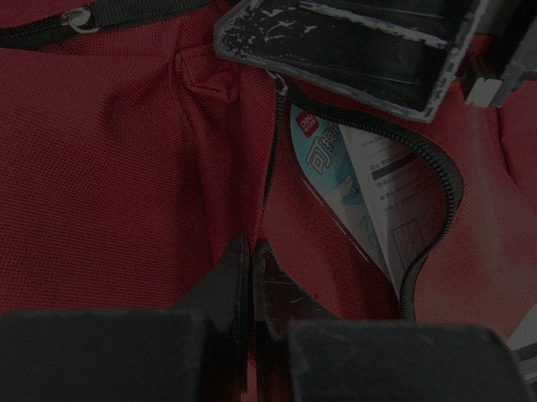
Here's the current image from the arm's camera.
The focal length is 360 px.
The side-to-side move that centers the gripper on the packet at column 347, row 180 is 2 inches to the right.
